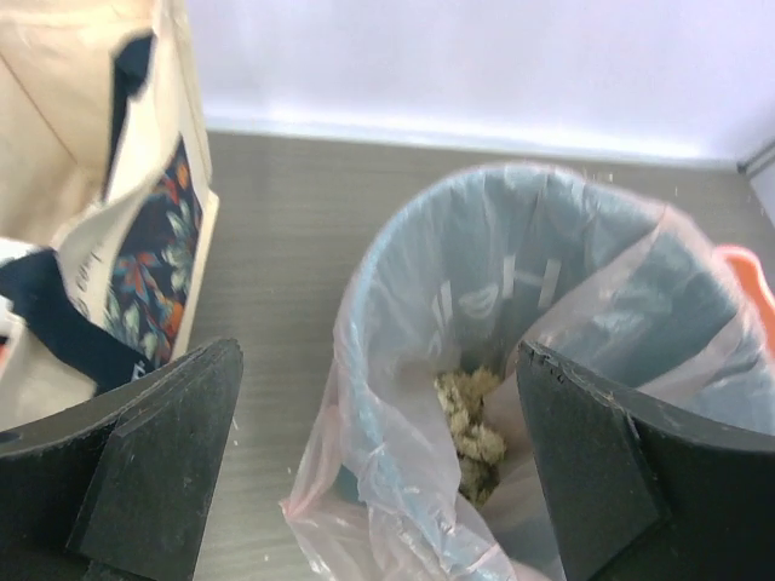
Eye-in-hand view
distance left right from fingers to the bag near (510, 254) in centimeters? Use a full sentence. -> Lining my fingers up with the bag near (510, 254) takes a sideways move of 9.5cm right.
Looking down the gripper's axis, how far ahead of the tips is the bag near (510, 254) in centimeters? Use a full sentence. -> The fingertips would come level with the bag near (510, 254) after a forward move of 16.5cm.
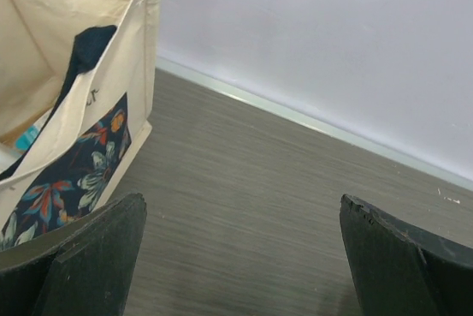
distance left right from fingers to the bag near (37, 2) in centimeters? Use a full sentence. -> Lining my fingers up with the bag near (37, 2) takes a sideways move of 18.1cm left.
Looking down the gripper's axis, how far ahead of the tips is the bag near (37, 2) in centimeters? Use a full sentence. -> The fingertips would come level with the bag near (37, 2) after a forward move of 21.3cm.
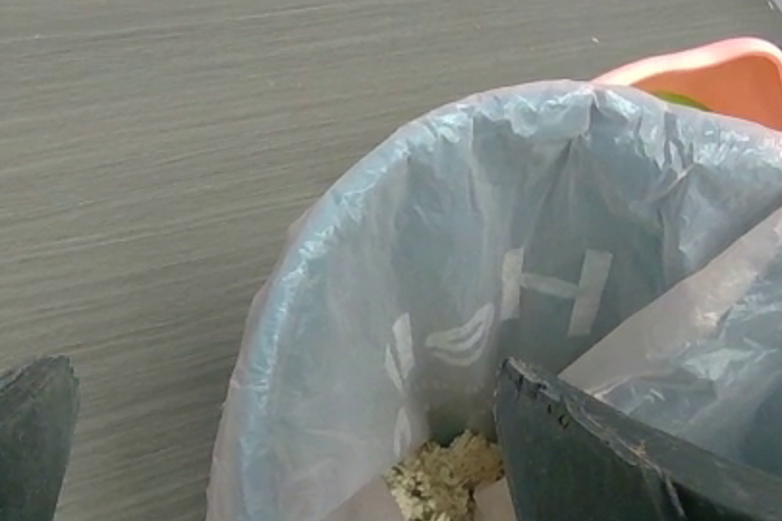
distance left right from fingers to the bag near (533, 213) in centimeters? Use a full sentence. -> Lining my fingers up with the bag near (533, 213) takes a sideways move of 8.2cm right.
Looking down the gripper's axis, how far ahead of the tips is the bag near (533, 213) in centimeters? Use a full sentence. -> The fingertips would come level with the bag near (533, 213) after a forward move of 9.9cm.
